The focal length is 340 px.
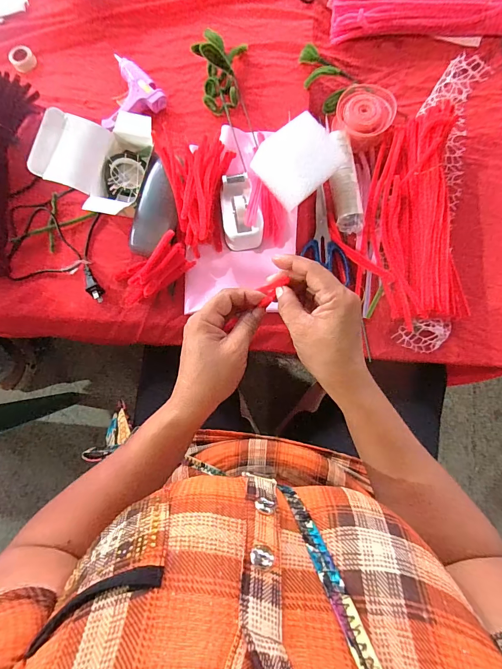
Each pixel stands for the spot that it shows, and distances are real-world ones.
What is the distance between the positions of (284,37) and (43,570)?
30.04 inches

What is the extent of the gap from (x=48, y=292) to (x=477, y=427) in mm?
1093

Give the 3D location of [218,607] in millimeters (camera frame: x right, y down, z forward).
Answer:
(-17, 139, 175)

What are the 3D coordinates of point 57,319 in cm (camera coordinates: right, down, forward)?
(-28.1, -2.2, 49.8)

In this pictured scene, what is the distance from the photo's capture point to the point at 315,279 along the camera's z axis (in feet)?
0.976

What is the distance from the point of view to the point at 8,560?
0.286 m

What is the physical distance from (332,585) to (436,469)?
0.176 meters

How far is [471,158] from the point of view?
20.64 inches

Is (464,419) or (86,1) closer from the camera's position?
(86,1)

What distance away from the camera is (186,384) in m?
0.301

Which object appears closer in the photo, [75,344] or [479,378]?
[479,378]

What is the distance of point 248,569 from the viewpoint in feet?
0.630

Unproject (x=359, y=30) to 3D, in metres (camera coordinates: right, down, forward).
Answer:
(0.173, -0.483, 0.546)

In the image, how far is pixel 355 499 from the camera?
25.6cm

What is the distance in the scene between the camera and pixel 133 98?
0.524 metres

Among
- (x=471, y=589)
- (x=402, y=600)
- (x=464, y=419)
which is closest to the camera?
(x=402, y=600)

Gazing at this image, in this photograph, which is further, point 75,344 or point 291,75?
point 75,344

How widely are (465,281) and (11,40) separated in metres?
0.820

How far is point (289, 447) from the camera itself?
0.436m

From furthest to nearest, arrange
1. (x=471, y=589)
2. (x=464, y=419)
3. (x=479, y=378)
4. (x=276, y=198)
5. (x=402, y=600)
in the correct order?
(x=464, y=419) → (x=479, y=378) → (x=276, y=198) → (x=471, y=589) → (x=402, y=600)

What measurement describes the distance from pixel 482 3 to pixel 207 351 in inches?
27.38

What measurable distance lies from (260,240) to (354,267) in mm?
142

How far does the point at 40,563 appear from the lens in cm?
27.8
